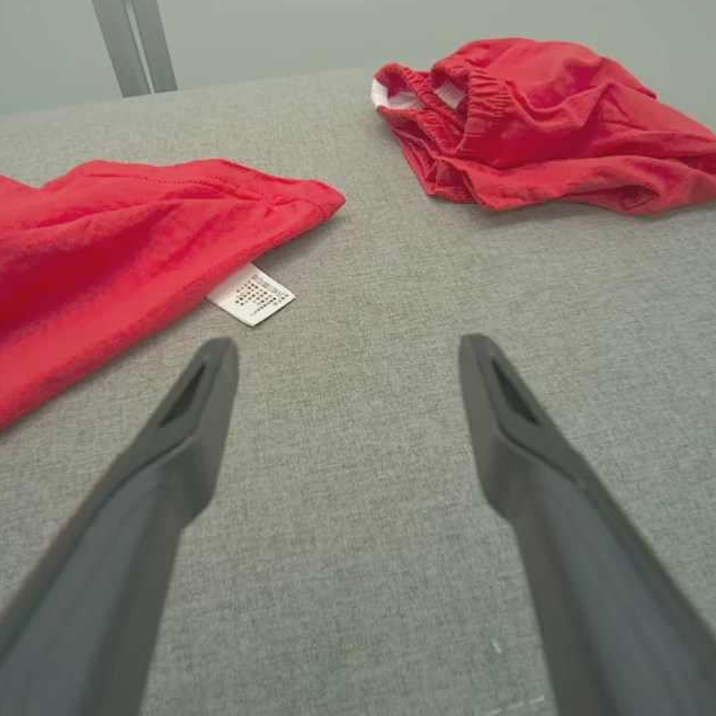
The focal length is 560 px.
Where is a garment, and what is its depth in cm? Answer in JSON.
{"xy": [530, 126], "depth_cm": 27.1}
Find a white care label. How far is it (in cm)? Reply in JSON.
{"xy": [250, 295], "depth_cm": 24.6}
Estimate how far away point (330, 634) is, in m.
0.161
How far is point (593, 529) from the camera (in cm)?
6.9
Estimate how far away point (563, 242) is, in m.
0.268
